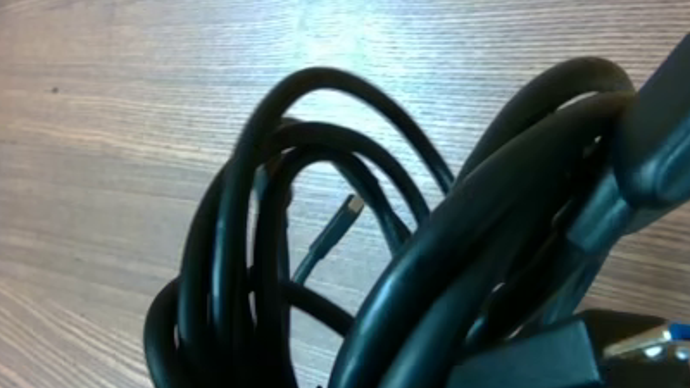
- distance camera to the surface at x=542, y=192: 6.6cm.
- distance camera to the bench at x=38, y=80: 43.6cm.
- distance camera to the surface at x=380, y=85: 27.0cm.
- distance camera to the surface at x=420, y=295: 6.2cm.
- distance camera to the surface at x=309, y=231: 29.1cm.
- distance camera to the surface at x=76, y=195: 40.7cm.
